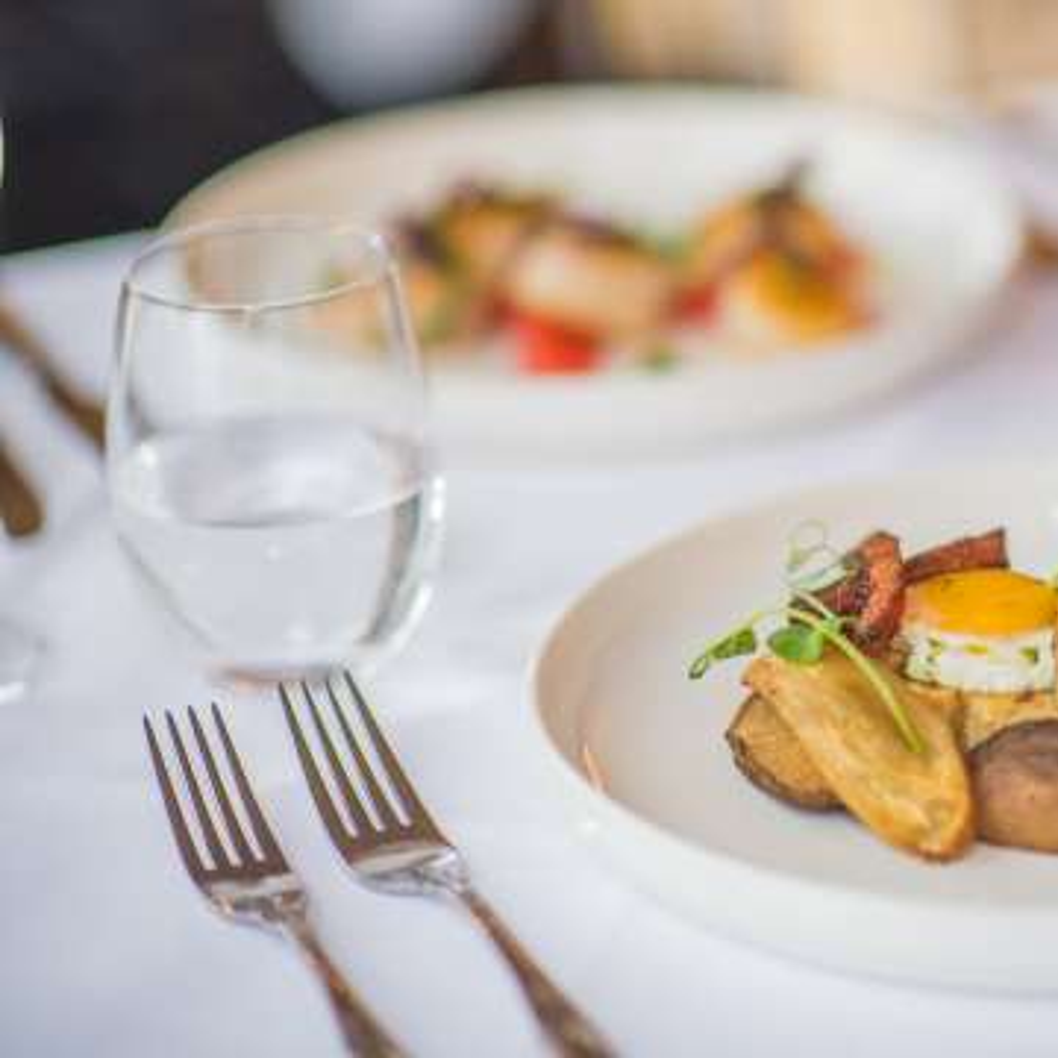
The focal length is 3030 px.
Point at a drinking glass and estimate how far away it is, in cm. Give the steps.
Position in the image: (271, 442)
Edges: (242, 224), (307, 671)
Span in pixels = √((307 − 242)² + (671 − 224)²) = 452 px
Real span ≈ 11.8 cm
Distance = focal length × real span / span in pixels = 3030 × 11.8 / 452 = 79.1 cm
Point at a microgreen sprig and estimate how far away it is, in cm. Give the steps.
Position in the image: (809, 627)
Edges: (786, 601), (924, 742)
Span in pixels = √((924 − 786)² + (742 − 601)²) = 197 px
Real span ≈ 4.6 cm
Distance = focal length × real span / span in pixels = 3030 × 4.6 / 197 = 70.8 cm
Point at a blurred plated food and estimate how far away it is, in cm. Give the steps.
Position in the image: (650, 254)
Edges: (168, 224), (1009, 271)
Span in pixels = √((1009 − 168)² + (271 − 224)²) = 842 px
Real span ≈ 30.3 cm
Distance = focal length × real span / span in pixels = 3030 × 30.3 / 842 = 109.0 cm
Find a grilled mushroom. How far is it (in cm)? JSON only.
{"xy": [1053, 789], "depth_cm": 66.0}
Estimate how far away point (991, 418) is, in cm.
98.4
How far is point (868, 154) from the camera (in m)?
1.185
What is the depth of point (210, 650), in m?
0.789
